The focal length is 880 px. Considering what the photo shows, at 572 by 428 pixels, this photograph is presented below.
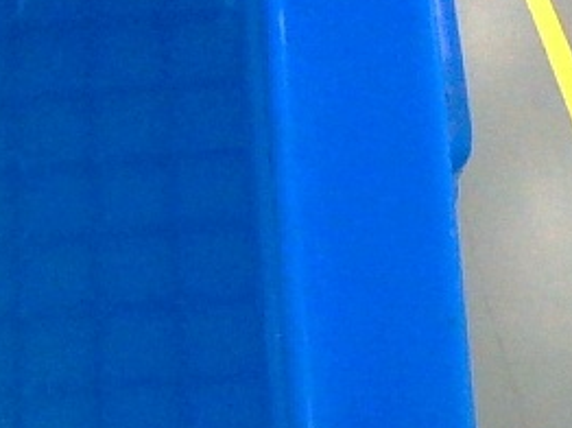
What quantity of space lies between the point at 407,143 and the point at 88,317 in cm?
17.3

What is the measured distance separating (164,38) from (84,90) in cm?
2.8

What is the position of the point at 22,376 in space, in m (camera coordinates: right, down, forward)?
(-0.070, 0.044, 0.230)

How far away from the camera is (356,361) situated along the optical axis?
0.241 ft

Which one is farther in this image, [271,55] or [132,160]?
[132,160]

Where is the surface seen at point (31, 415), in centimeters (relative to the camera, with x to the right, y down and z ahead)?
(-6.7, 5.4, 22.7)

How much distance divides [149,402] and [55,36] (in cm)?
10.8

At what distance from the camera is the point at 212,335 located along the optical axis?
0.242 m

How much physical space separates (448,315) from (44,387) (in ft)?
0.581

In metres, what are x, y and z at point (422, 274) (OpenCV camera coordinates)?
(0.012, 0.005, 0.075)

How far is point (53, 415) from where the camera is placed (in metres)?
0.227

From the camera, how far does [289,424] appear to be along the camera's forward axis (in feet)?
0.239

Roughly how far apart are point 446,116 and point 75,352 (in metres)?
0.171

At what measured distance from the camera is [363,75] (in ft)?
0.259

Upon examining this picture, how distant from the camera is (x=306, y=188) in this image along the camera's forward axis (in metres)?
0.076

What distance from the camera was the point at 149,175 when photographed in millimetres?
246

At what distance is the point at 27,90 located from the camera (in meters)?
0.251

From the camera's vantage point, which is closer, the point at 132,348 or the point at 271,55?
the point at 271,55

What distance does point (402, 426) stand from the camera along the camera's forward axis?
72 millimetres
